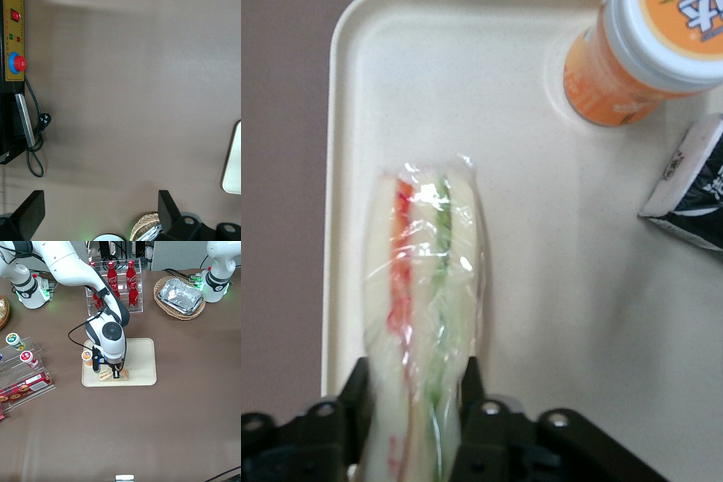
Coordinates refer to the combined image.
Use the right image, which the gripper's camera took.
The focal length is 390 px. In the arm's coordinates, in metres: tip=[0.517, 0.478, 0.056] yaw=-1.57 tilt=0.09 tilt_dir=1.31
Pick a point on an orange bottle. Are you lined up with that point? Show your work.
Orange bottle: at (645, 56)
Where the gripper would land: (420, 374)
Offset right in the image ≈ 0.076 m
Offset up in the image ≈ 0.112 m
Image right, in the arm's axes = (cos(yaw), sin(yaw)) = (cos(-1.57), sin(-1.57)) = (0.001, -1.000)
Image up, in the arm's axes = (-sin(yaw), cos(yaw)) = (1.000, 0.001)
Move = offset right · image right + offset up · image up = 0.076 · (0.001, -1.000) + 0.112 · (1.000, 0.001) = (0.112, -0.076) m
Goal = tip + move = (0.517, 0.478) + (0.112, -0.076) = (0.629, 0.402) m
Length of the move = √(0.112² + (-0.076)²) = 0.135 m
Lined up (within 0.02 m)? 0.135 ≥ 0.02, so no
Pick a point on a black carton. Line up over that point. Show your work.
Black carton: at (710, 186)
Where the gripper would land: (420, 374)
Offset right in the image ≈ 0.125 m
Offset up in the image ≈ 0.073 m
Image right, in the arm's axes = (cos(yaw), sin(yaw)) = (cos(-1.57), sin(-1.57)) = (0.001, -1.000)
Image up, in the arm's axes = (-sin(yaw), cos(yaw)) = (1.000, 0.001)
Move = offset right · image right + offset up · image up = 0.125 · (0.001, -1.000) + 0.073 · (1.000, 0.001) = (0.073, -0.125) m
Goal = tip + move = (0.517, 0.478) + (0.073, -0.125) = (0.590, 0.353) m
Length of the move = √(0.073² + (-0.125)²) = 0.145 m
Already lined up (within 0.02 m)? 0.145 ≥ 0.02, so no
